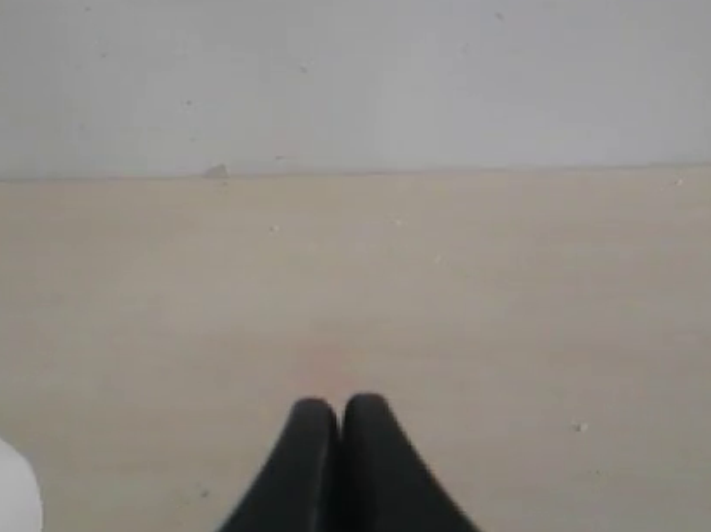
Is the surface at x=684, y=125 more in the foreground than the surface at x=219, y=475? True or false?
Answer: False
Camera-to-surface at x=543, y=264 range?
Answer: Around 57.6 centimeters
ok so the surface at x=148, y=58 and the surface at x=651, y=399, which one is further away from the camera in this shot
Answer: The surface at x=148, y=58
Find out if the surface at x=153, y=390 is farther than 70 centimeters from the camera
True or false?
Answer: False
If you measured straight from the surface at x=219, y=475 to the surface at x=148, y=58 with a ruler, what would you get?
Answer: Around 38.7 centimeters
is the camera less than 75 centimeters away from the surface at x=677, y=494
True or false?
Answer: True
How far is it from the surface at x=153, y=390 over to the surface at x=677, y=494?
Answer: Around 27.3 centimeters
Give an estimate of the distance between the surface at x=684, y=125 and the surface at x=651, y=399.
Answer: Around 30.1 centimeters
